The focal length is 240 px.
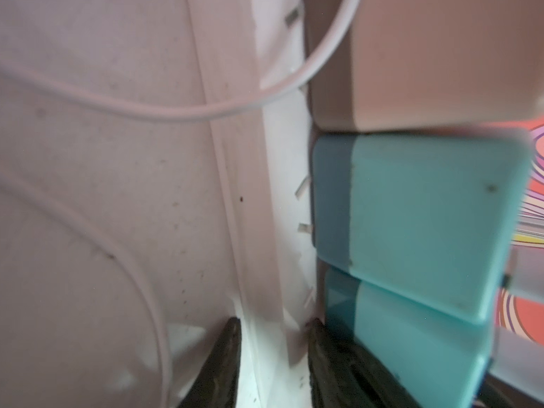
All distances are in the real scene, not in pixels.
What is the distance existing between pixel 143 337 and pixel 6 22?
0.237ft

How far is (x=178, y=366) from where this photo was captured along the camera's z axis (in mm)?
80

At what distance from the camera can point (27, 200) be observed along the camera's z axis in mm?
46

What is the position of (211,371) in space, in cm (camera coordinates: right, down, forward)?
(-1.7, 4.5, 6.8)

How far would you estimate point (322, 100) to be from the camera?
6.5 cm

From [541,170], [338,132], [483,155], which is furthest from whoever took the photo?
[541,170]

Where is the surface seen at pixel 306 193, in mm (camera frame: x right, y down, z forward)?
(11, -3, 77)

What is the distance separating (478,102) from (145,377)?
0.354ft

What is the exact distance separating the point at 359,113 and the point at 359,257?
40mm

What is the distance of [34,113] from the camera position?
4.4 cm

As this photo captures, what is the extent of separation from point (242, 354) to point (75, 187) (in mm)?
88

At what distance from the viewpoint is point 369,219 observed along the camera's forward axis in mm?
68

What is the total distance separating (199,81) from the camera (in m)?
0.07

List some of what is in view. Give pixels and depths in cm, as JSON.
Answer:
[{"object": "white power strip", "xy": [283, 173], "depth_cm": 7.1}]

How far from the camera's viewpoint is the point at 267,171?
0.07 m

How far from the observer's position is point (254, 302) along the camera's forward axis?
0.09 metres

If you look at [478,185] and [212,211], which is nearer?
[478,185]

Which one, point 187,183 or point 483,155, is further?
point 187,183
